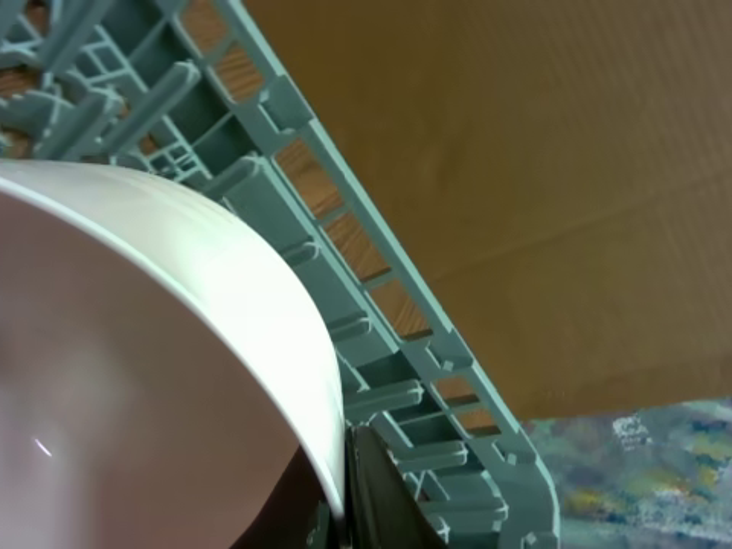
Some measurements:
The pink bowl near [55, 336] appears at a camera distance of 0.125 m.
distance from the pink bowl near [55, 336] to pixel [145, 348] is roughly 0.023 m
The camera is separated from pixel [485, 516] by 0.358 m.
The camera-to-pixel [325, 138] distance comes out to 0.273 m.
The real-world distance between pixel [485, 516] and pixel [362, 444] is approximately 0.323 m.
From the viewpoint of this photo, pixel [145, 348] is 0.130 m away.
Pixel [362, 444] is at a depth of 0.082 m.
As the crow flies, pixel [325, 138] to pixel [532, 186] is 0.210 m.
